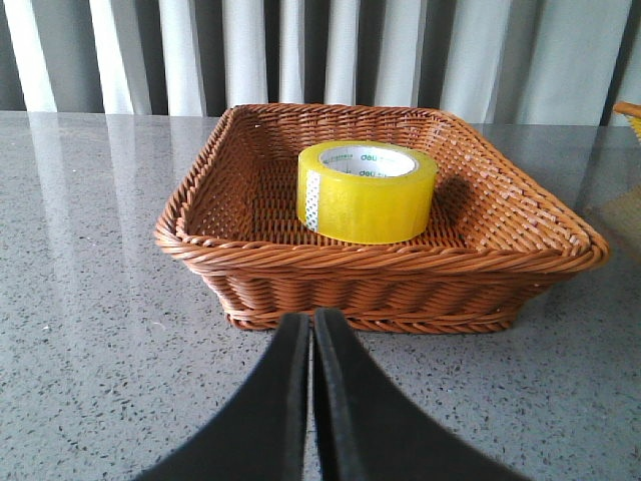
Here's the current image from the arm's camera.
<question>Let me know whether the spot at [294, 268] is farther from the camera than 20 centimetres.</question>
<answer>yep</answer>
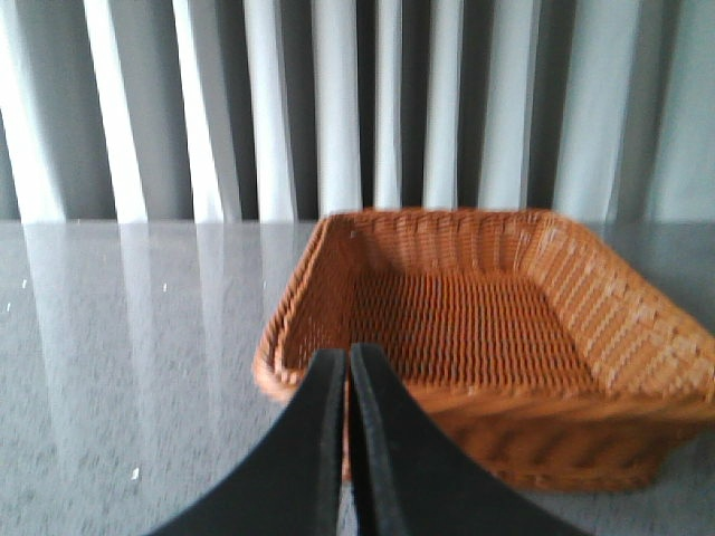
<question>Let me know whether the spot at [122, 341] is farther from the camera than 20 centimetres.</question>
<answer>yep</answer>
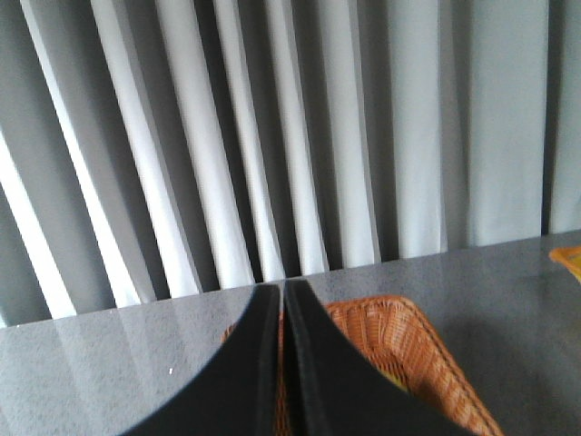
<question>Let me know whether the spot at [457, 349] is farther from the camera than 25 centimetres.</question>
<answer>yep</answer>
